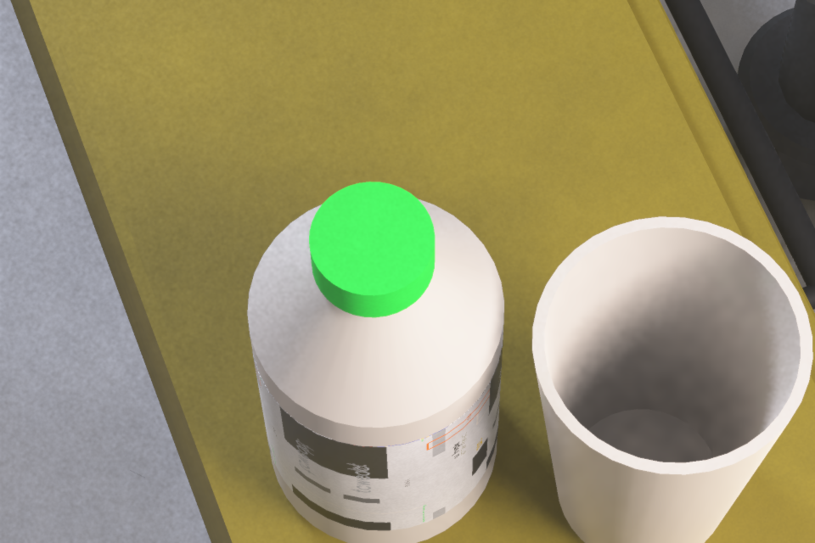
What's the camera depth reading for the cup @ 665,376?
(1) 70.4 centimeters
(2) 38.8 centimeters
Answer: (1)
If I'm looking through this camera, how far away is the bottle @ 379,364?
(1) 176.5 centimeters
(2) 36.4 centimeters
(3) 61.6 centimeters
(4) 104.3 centimeters
Answer: (3)
Please estimate how far the cup @ 665,376 lies from the bottle @ 379,364.
(1) 47.9 centimeters
(2) 96.5 centimeters
(3) 11.8 centimeters
(4) 23.7 centimeters
Answer: (3)
Tell me the distance between the camera and point 186,134.
(1) 157.7 centimeters
(2) 76.6 centimeters
(3) 37.2 centimeters
(4) 324.7 centimeters
Answer: (2)
What's the distance from my viewpoint to point 339,476?
(1) 101.9 centimeters
(2) 66.2 centimeters
(3) 43.0 centimeters
Answer: (2)
How much distance separates the camera from point 798,13?
(1) 51.6 centimeters
(2) 86.9 centimeters
Answer: (2)
Between point 75,160 and point 657,455, what's closest to the camera?
(1) point 75,160
(2) point 657,455
Answer: (2)
